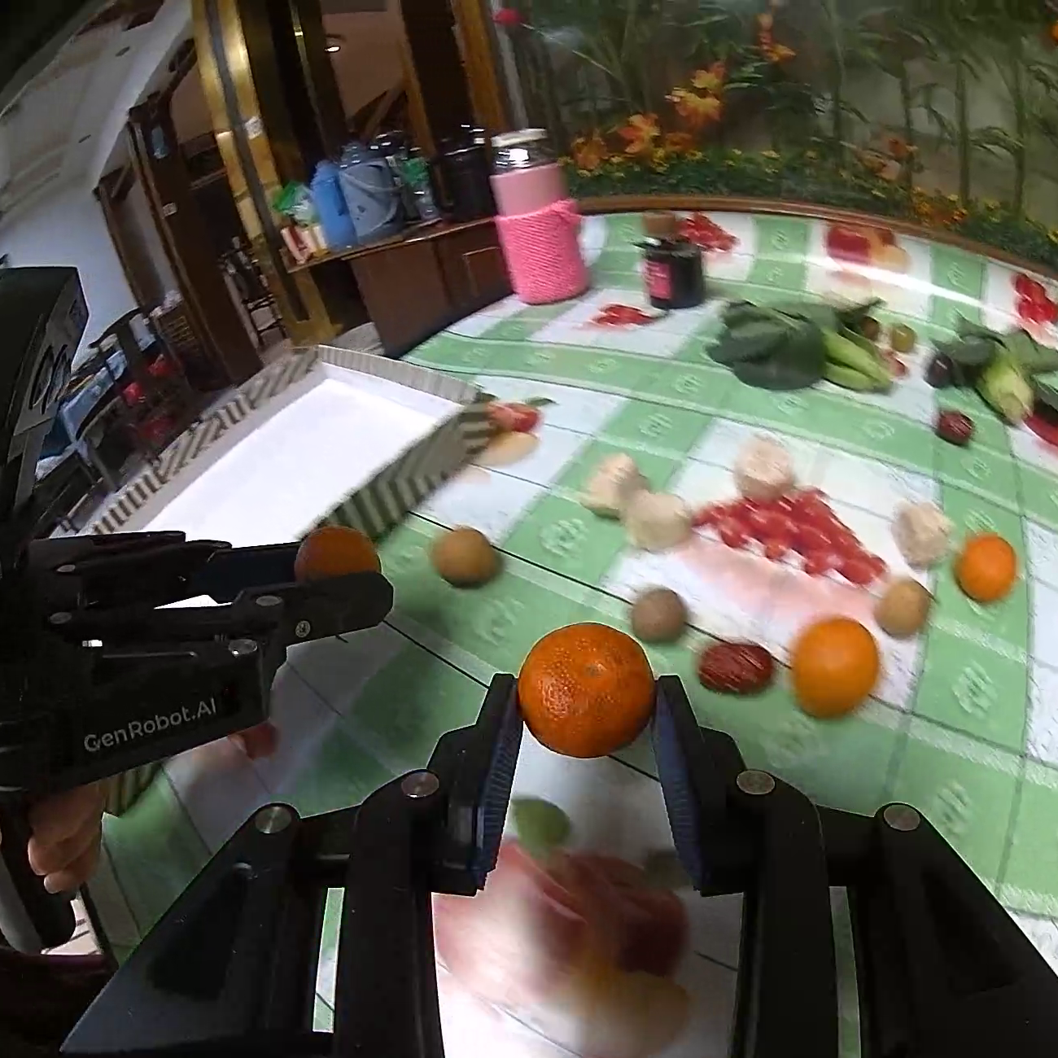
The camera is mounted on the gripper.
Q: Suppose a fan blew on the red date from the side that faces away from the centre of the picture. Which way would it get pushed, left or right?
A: left
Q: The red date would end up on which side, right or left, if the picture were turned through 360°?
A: right
